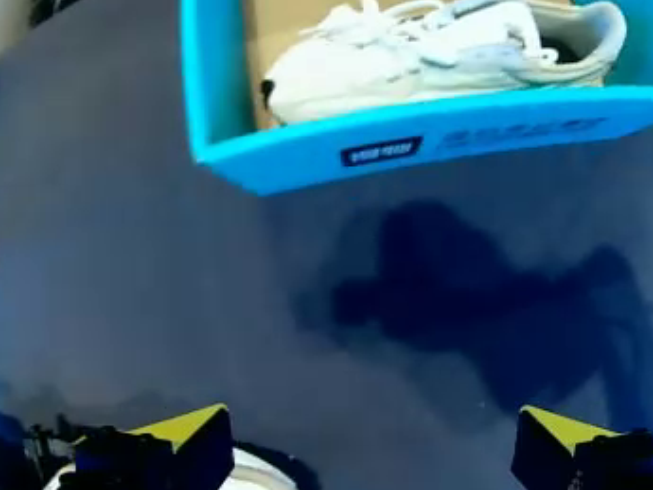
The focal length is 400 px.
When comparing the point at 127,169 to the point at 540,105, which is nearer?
the point at 540,105

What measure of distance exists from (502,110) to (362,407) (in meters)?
0.27

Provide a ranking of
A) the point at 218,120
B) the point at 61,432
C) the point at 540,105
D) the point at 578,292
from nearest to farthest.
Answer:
the point at 540,105, the point at 218,120, the point at 578,292, the point at 61,432

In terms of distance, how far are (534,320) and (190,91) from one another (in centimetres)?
33.4

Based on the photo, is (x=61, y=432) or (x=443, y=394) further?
(x=61, y=432)

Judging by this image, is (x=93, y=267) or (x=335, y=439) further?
(x=93, y=267)

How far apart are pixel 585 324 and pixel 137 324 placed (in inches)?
17.35

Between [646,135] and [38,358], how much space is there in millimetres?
738

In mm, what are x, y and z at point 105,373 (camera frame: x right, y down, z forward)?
(-241, 132, 365)

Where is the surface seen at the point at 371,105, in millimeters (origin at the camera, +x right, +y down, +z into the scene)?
(31, -101, 273)

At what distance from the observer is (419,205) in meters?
0.34

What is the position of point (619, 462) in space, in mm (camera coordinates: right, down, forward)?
(59, 45, 56)

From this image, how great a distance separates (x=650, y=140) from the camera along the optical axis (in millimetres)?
315

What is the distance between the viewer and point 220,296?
0.35 meters

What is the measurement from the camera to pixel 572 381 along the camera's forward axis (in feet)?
1.05

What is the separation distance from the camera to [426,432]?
0.33 metres

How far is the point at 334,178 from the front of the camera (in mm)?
329

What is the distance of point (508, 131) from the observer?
0.853 feet

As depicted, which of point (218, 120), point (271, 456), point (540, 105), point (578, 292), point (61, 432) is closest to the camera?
point (540, 105)

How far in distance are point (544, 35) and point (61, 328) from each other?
0.57 meters

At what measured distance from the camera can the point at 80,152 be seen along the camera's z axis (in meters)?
0.37

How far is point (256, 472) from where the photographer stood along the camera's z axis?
30.7 centimetres

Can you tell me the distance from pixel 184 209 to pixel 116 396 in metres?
0.21
